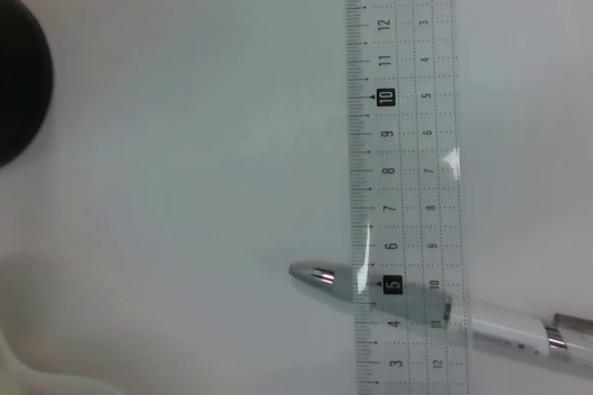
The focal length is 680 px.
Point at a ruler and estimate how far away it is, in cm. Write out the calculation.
Position in the image: (401, 35)
Edge pixels: (350, 149), (459, 145)
Size in the image = √((459 − 350)² + (149 − 145)²) = 109 px
Actual size ≈ 3.7 cm
Depth = focal length × actual size / size in the image = 680 × 3.7 / 109 = 23.1 cm
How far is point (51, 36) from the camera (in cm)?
26.9
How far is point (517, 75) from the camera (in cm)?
23.4
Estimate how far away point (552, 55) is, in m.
0.232
